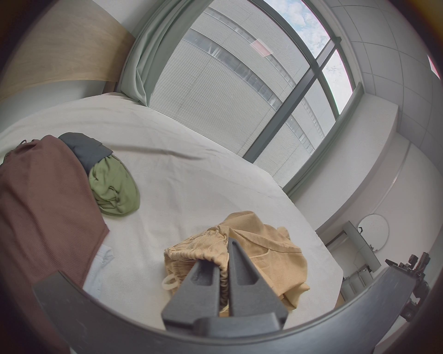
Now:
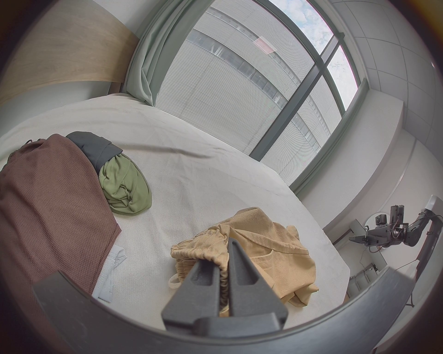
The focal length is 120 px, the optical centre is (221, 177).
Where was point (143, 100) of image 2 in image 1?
[137, 99]
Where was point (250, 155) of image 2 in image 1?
[243, 157]
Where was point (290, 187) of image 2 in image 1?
[283, 188]
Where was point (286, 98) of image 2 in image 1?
[281, 100]
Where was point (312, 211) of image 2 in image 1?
[305, 213]
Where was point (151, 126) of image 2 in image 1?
[143, 127]
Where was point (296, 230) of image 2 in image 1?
[286, 231]
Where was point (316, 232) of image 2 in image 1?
[308, 234]
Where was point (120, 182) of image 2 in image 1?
[109, 184]
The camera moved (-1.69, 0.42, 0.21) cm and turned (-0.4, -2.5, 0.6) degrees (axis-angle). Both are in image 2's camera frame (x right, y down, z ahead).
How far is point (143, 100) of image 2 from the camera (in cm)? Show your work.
Match in image 1: (137, 99)
Lens distortion: too large to triangulate
Depth by eye ≈ 74.0 cm
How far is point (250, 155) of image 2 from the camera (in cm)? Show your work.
Match in image 1: (243, 157)
Lens distortion: small
Corrected for the turn = (243, 157) rotated by (0.4, 2.5, -0.6) degrees = (248, 156)
Shift in x = 248 − 250 = -2 px, too small to triangulate
Depth by eye ≈ 153.1 cm
